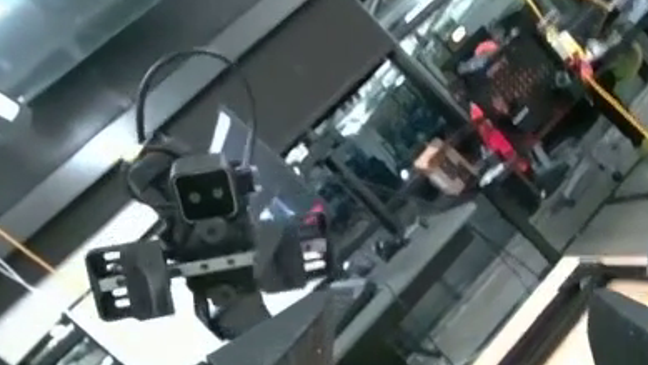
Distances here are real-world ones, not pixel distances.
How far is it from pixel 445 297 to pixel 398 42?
176.9 centimetres

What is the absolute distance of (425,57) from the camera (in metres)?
3.752

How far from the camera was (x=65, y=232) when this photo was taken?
3.417 metres

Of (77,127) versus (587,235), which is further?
(77,127)

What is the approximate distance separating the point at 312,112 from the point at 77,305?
5.757 ft

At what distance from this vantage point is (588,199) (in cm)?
337.7

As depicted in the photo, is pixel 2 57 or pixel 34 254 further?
pixel 34 254

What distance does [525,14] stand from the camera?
7.778ft

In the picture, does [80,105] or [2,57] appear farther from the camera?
[80,105]

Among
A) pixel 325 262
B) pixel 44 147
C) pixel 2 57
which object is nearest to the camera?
pixel 325 262

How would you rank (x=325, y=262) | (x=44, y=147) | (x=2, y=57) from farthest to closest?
(x=44, y=147), (x=2, y=57), (x=325, y=262)

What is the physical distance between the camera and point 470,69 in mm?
2291

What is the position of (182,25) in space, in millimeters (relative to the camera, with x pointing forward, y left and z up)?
(3504, 829, 939)

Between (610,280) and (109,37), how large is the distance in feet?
10.634

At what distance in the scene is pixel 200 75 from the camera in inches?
137.13

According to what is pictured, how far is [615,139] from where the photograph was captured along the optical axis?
348.9cm

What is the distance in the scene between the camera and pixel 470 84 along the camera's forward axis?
92.14 inches

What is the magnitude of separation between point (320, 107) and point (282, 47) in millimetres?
445

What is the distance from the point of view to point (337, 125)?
367.6 centimetres

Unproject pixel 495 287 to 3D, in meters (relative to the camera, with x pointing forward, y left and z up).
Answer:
(3.433, -1.146, -0.700)

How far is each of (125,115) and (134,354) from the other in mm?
1376

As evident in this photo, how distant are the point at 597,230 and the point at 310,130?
1.909 m

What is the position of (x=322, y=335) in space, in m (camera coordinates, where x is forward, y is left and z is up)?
(0.090, 0.000, -0.026)
